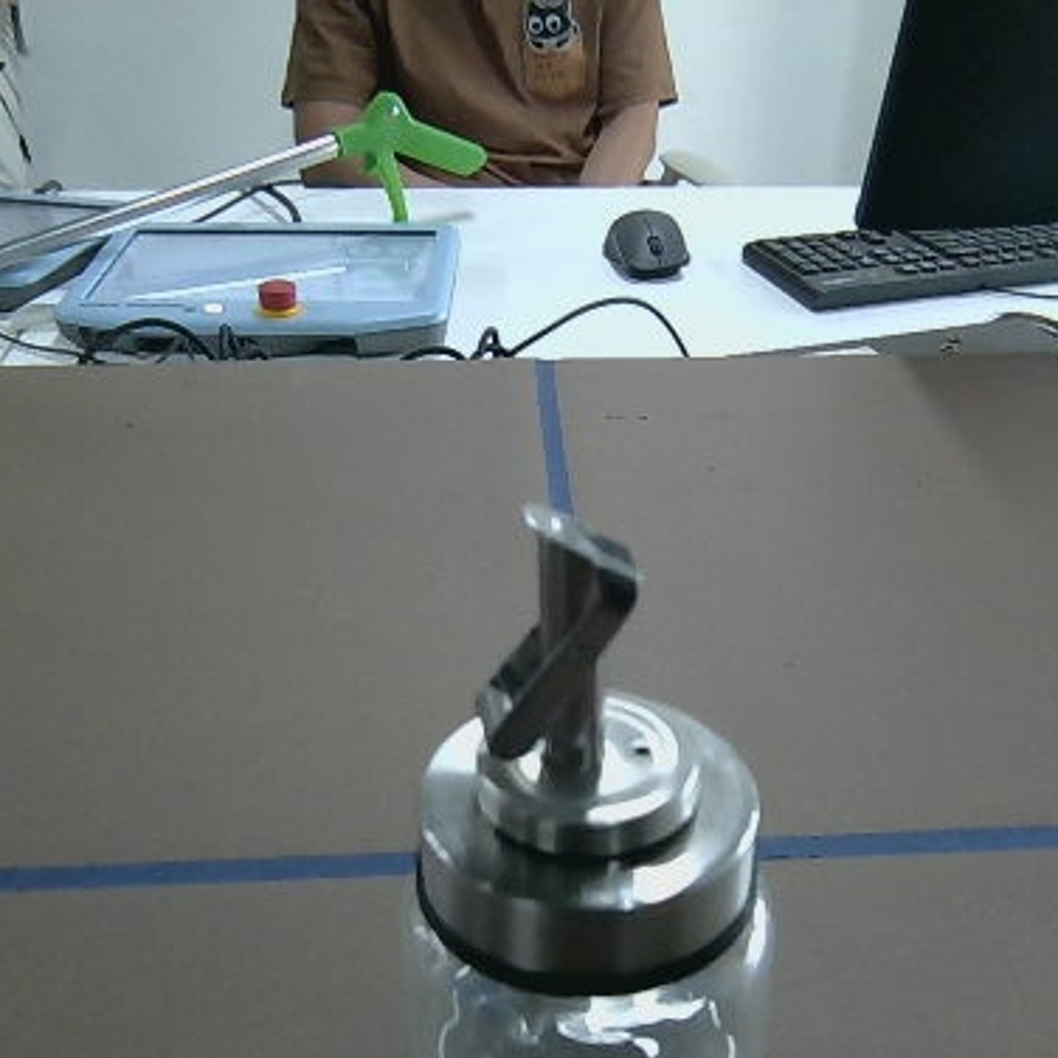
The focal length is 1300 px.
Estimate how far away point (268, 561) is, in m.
0.559
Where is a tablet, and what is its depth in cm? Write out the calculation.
Pixel: (372, 282)
Opposite edges: (68, 289), (451, 289)
Apparent span = 451 - 68 = 383 px
Physical span ≈ 29.5 cm
Depth = focal length × physical span / apparent span = 1300 × 29.5 / 383 = 100.1 cm
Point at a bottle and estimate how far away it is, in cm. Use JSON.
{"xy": [592, 913], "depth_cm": 17.6}
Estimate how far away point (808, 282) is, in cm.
109.5
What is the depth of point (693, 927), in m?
0.183
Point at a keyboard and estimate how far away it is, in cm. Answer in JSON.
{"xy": [842, 268], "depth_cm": 112.0}
